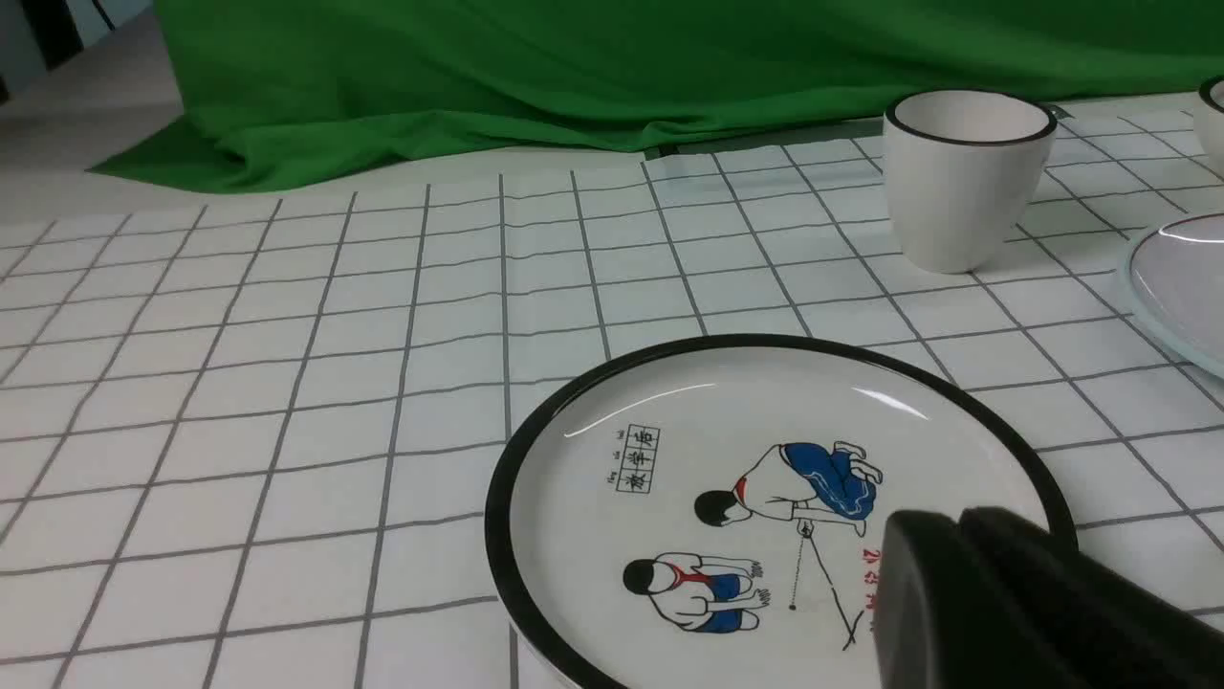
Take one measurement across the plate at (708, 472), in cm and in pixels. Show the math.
True size ≈ 18.6 cm
Edges: (486, 511), (1067, 511)
Size in the image = 1067 − 486 = 581 px
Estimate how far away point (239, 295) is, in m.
0.456
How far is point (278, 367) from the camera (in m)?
0.400
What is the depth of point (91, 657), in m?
0.273
